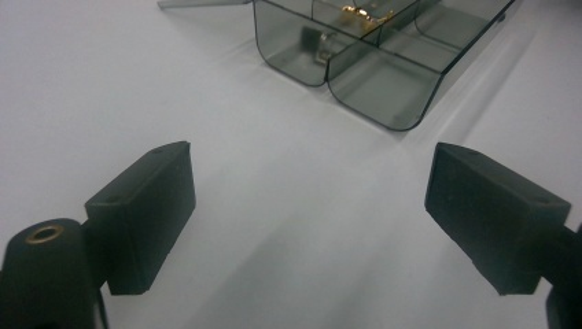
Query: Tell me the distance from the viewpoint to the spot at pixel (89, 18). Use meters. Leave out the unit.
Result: 0.249
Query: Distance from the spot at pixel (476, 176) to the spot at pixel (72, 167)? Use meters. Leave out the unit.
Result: 0.173
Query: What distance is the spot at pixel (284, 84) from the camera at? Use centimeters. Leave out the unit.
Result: 19.9
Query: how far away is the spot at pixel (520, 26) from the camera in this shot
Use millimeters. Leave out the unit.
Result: 266
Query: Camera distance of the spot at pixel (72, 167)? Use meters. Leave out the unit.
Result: 0.148
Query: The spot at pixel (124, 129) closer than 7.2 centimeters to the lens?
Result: No
